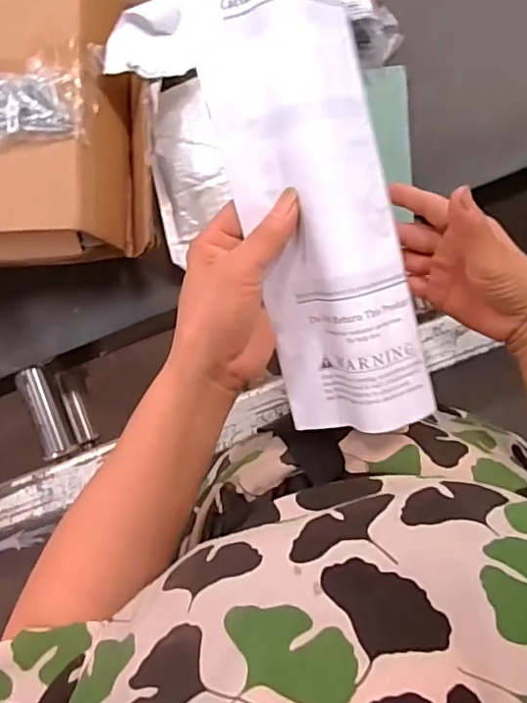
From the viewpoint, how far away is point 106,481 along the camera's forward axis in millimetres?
340

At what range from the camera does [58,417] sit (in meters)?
0.578

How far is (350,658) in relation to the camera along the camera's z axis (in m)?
0.219

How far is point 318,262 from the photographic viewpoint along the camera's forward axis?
0.331m

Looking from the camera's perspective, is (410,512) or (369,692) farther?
(410,512)

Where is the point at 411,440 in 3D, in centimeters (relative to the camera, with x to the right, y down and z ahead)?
(10.1, 6.1, 39.5)

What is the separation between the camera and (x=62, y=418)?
0.584 meters

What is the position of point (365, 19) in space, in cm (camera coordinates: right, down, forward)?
(8.5, -28.4, 48.1)

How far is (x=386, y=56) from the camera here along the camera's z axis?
0.518 meters

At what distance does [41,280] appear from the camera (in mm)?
549

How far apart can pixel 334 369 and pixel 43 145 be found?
29.5 centimetres

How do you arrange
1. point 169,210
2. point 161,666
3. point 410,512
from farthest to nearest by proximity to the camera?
point 169,210 > point 410,512 > point 161,666

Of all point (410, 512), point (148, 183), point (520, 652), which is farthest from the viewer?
point (148, 183)

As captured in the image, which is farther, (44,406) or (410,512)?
(44,406)

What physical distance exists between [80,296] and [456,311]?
1.159 feet

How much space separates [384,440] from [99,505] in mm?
194

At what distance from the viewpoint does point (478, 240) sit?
36.8 cm

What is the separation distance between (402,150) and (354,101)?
20.3 centimetres

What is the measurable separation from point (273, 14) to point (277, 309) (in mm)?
163

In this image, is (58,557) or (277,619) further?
(58,557)

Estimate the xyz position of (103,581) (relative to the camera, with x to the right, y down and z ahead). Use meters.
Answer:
(-0.095, 0.135, 0.329)

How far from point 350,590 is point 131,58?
436 millimetres

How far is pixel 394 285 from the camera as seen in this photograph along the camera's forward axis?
1.121 ft
